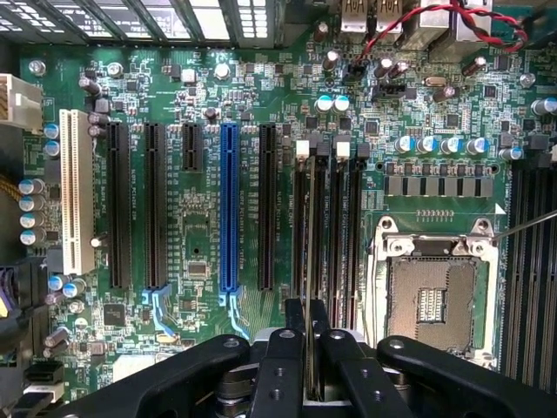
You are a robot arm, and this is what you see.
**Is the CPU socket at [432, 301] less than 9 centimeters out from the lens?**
No.

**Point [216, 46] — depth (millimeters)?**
The depth is 186 millimeters.

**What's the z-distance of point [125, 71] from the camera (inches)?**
Somewhere near 7.3 inches.

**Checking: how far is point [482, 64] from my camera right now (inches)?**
I'd say 7.0 inches.

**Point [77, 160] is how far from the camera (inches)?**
I'd estimate 6.9 inches.

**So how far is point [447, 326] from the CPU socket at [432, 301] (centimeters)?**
Roughly 1.8 centimeters.

